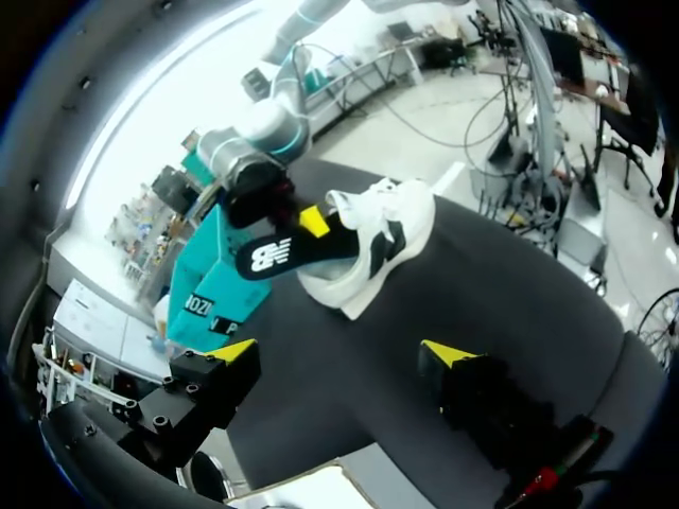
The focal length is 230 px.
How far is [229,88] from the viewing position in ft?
6.62

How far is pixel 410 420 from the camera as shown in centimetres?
23.5

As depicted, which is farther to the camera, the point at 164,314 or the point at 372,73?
the point at 372,73

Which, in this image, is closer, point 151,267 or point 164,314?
point 164,314

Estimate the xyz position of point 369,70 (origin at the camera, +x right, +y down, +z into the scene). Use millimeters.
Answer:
(488, -3156, 2713)

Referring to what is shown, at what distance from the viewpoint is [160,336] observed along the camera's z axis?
2.16 metres

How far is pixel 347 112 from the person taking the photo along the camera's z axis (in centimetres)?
301.5

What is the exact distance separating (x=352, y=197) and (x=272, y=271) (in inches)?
6.17

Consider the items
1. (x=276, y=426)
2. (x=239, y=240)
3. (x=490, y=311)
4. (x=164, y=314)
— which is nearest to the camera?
(x=490, y=311)

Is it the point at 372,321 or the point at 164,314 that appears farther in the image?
the point at 164,314

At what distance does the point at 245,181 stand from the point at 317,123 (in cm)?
326.5

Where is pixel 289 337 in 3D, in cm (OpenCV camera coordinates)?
(-10.3, 15.5, 42.3)

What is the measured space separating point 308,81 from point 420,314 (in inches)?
119.44

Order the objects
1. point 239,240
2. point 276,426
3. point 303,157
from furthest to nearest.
point 303,157 > point 239,240 > point 276,426

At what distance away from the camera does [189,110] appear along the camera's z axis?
6.257 ft

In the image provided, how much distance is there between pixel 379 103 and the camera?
9.353 feet

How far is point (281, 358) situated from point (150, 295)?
3405 mm

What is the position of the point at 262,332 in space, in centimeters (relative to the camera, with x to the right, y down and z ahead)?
(-17.7, 16.4, 46.9)

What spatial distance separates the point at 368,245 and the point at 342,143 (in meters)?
2.72

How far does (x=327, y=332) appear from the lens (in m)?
0.38

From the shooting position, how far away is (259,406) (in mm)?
363

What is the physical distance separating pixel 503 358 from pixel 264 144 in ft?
1.76

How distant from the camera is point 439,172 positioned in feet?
5.00
